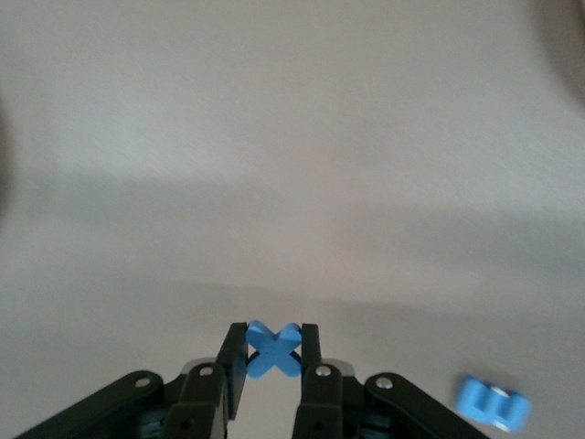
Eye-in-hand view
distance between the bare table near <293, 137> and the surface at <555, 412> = 234mm.
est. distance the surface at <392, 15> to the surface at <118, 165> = 193mm.
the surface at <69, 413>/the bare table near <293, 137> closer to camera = The surface at <69, 413>.
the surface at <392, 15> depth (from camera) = 204mm.
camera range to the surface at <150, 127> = 226mm.
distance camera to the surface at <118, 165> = 230mm.
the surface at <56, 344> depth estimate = 249mm.
